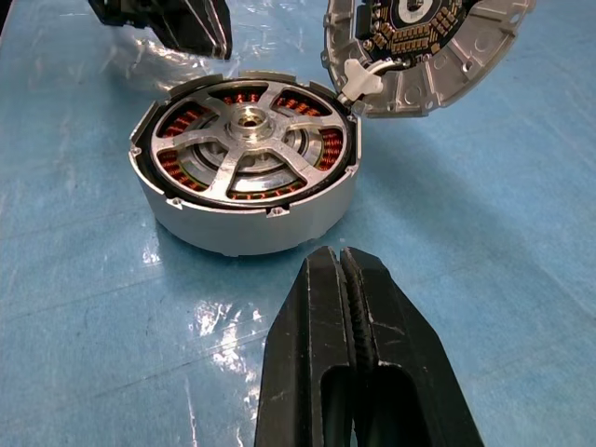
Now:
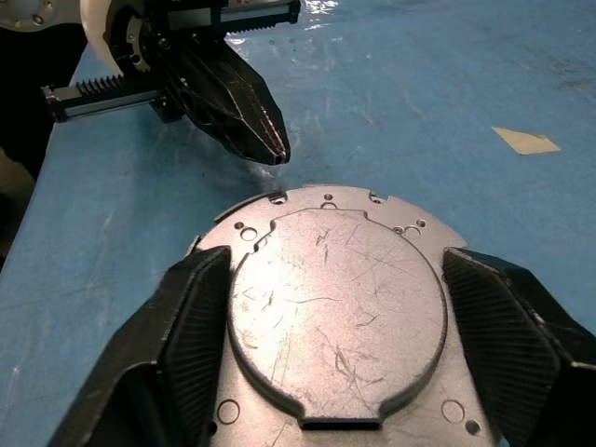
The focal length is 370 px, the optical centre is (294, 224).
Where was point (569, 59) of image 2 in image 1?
hidden
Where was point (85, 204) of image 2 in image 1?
[42, 105]
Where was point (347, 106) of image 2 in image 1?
[280, 40]
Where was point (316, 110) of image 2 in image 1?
[252, 41]
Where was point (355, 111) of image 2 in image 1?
[286, 43]
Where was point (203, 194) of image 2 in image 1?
[154, 99]
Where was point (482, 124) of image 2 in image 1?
hidden
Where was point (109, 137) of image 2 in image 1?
[59, 54]
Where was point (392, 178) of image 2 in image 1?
hidden
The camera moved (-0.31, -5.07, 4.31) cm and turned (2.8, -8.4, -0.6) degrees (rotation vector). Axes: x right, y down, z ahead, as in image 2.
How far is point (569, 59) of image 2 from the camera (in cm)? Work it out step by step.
Same point in image 1: hidden, so can't triangulate
Estimated depth ≈ 28.5 cm
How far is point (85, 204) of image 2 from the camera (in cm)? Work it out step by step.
Same point in image 1: (42, 105)
Lens distortion: small
Corrected for the turn = (42, 105) rotated by (-2.8, 8.4, 0.6) degrees = (118, 131)
Disparity in y = 131 - 204 = -73 px
Pixels from centre = 131 - 224 = -93 px
Depth = (focal length · move down - pixels from centre · move ahead) / disparity = (370 · (-5.07) - (-93) · 4.31) / (-73) = (-1875.9 - (-400.83)) / (-73) = -1475.07 / (-73) = 20.2 cm
